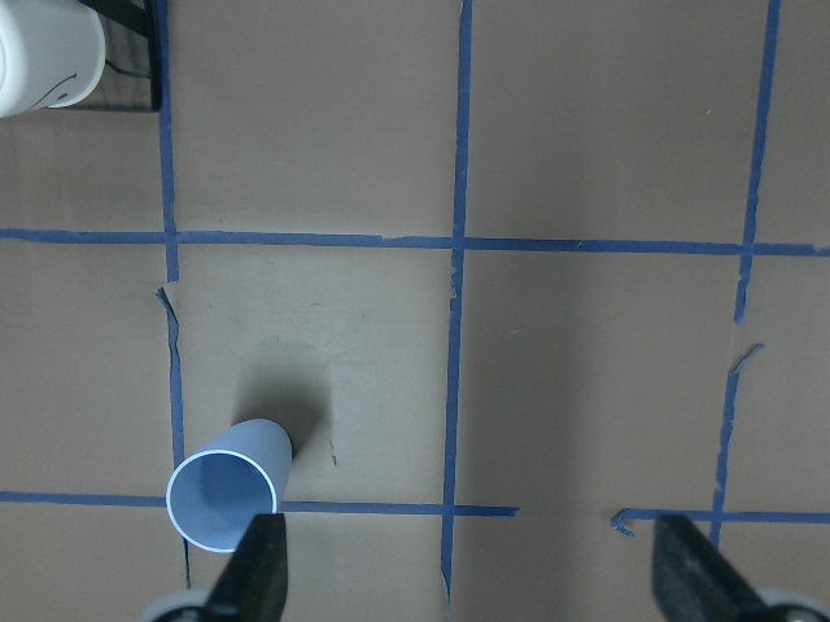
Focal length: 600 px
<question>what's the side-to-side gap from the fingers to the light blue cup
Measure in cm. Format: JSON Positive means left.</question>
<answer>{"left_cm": 17.3}</answer>
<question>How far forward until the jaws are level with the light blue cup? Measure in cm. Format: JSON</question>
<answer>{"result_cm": 33.5}</answer>
